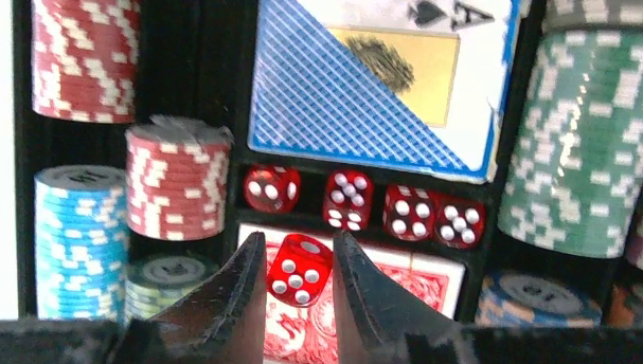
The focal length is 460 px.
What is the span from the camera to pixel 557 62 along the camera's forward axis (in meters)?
0.145

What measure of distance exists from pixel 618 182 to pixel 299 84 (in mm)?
109

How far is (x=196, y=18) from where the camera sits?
0.626 feet

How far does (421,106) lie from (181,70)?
10.3cm

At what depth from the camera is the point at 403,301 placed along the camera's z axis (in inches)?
3.45

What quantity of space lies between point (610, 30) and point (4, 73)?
262mm

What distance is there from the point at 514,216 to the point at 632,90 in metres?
0.051

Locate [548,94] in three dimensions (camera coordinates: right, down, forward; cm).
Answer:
(7.2, -2.8, 14.8)

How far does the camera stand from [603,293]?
16.9cm

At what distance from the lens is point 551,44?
14.8 cm

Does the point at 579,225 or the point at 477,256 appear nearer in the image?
the point at 579,225

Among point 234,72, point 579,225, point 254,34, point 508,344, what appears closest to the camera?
point 508,344

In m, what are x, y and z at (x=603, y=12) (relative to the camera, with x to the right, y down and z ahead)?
(0.082, -0.049, 0.135)

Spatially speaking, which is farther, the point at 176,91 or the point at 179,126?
the point at 176,91

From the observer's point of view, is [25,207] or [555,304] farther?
[25,207]

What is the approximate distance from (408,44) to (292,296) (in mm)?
109

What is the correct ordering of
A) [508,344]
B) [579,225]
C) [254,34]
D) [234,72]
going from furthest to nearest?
[234,72]
[254,34]
[579,225]
[508,344]

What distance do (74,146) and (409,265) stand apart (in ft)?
0.518

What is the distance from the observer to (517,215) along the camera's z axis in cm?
15.7

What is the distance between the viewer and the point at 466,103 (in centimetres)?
16.2

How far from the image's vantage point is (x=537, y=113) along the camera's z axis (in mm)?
151

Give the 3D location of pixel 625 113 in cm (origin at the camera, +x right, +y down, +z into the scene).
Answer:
(8.9, -2.0, 13.7)

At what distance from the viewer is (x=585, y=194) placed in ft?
0.469
